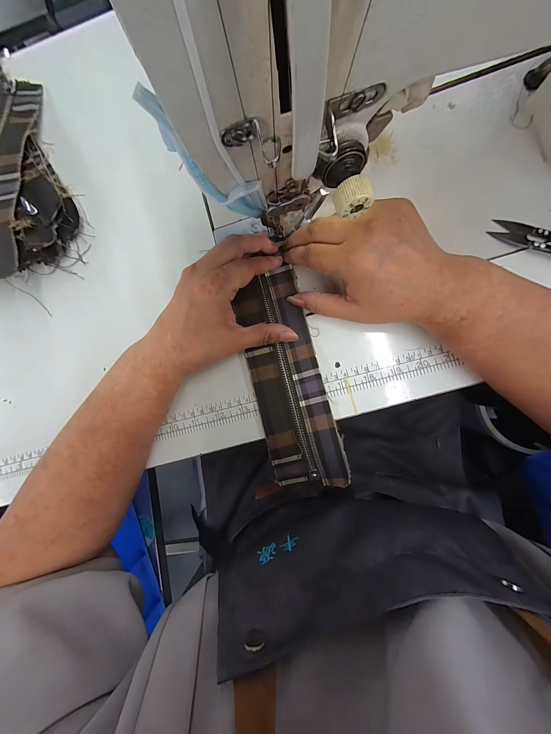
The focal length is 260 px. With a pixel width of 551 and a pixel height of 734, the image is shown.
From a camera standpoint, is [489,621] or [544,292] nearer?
[489,621]

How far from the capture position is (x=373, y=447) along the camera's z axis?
39.0 centimetres

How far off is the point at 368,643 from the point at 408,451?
280 mm

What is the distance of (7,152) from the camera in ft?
0.926

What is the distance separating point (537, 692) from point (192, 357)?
299 mm

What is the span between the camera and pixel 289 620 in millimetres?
175

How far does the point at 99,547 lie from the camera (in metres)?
0.228

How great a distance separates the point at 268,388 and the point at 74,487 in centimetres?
17.4

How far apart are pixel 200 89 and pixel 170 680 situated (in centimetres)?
29.8

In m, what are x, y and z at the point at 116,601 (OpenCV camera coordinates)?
(-0.121, 0.178, 0.198)

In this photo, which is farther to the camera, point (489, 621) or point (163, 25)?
point (489, 621)

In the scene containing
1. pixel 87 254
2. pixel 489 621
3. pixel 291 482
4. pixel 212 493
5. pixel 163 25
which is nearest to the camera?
pixel 163 25

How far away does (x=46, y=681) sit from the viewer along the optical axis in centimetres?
15.0

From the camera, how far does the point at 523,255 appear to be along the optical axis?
0.237 meters

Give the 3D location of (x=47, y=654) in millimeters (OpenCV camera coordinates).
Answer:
(-138, 174, 157)

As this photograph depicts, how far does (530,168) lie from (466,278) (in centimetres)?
15.9

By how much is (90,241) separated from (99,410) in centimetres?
20.5

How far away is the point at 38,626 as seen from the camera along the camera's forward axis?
164 mm

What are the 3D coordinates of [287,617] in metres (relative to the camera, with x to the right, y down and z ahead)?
(0.008, 0.171, 0.177)

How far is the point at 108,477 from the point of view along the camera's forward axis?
21.5 centimetres

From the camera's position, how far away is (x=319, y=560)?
208 mm

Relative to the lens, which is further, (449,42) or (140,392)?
(140,392)

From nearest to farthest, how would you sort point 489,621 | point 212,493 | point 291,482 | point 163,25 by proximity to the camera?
point 163,25
point 489,621
point 291,482
point 212,493
